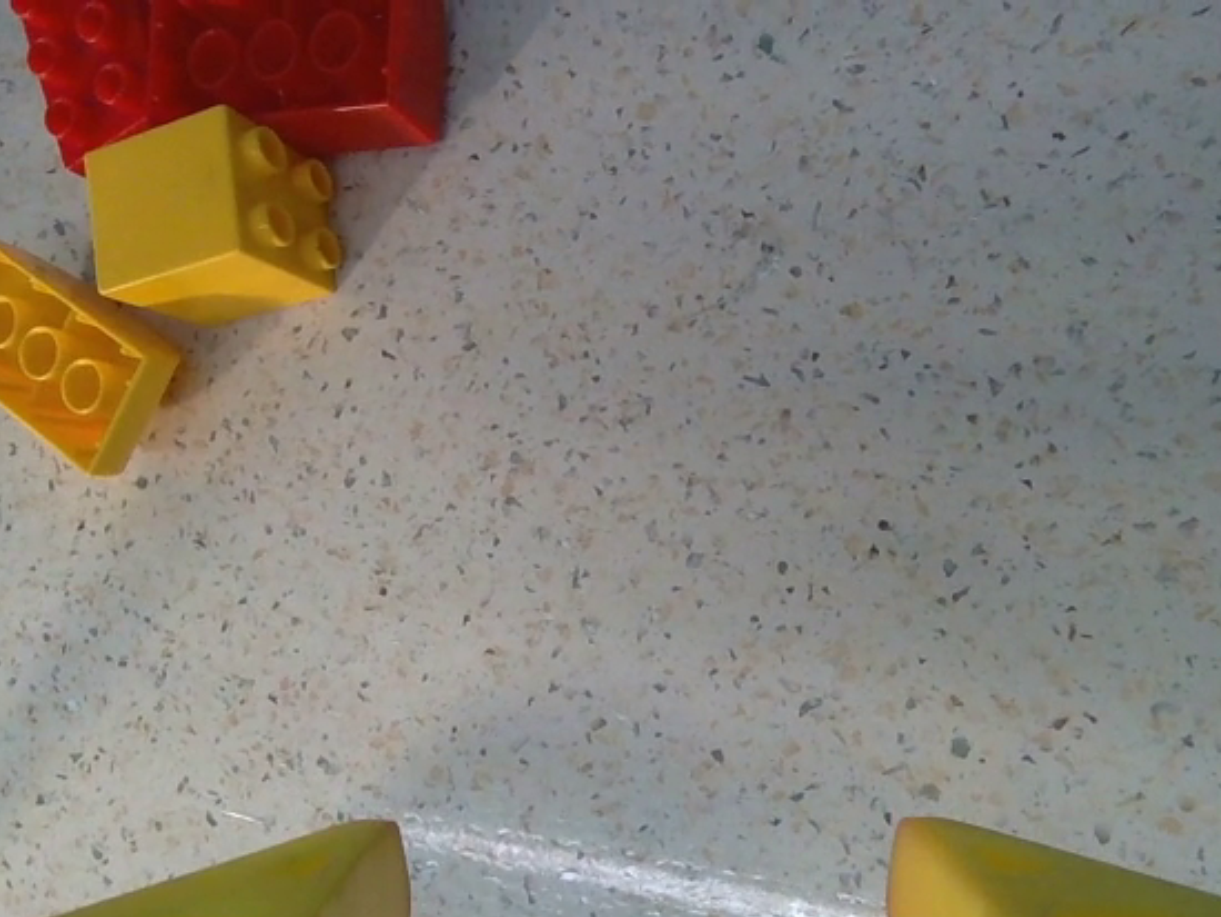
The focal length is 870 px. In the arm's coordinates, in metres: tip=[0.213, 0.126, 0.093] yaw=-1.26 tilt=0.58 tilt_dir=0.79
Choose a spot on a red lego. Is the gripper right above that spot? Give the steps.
Red lego: pixel (342, 76)
Spot straight below the gripper: (768, 732)
Offset right in the image ≈ -0.082 m
Offset up in the image ≈ 0.137 m
Image right, in the arm's axes = (cos(yaw), sin(yaw)) = (cos(-1.26), sin(-1.26)) = (0.306, -0.952)
Image up, in the arm's axes = (-sin(yaw), cos(yaw)) = (0.952, 0.306)
Move = offset right × image right + offset up × image up = -0.082 × (0.306, -0.952) + 0.137 × (0.952, 0.306) = (0.105, 0.120) m
New position = tip + move = (0.213, 0.126) + (0.105, 0.120) = (0.318, 0.246) m
Length of the move = √(0.105² + 0.120²) = 0.159 m
Lined up (within 0.02 m)? 0.159 ≥ 0.02, so no
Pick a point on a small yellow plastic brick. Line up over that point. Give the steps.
Small yellow plastic brick: pixel (61, 356)
Spot straight below the gripper: (768, 732)
Offset right in the image ≈ -0.161 m
Offset up in the image ≈ 0.085 m
Image right, in the arm's axes = (cos(yaw), sin(yaw)) = (cos(-1.26), sin(-1.26)) = (0.306, -0.952)
Image up, in the arm's axes = (-sin(yaw), cos(yaw)) = (0.952, 0.306)
Move = offset right × image right + offset up × image up = -0.161 × (0.306, -0.952) + 0.085 × (0.952, 0.306) = (0.032, 0.179) m
New position = tip + move = (0.213, 0.126) + (0.032, 0.179) = (0.245, 0.305) m
Length of the move = √(0.032² + 0.179²) = 0.182 m
Lined up to begin with (within 0.02 m)? 0.182 ≥ 0.02, so no
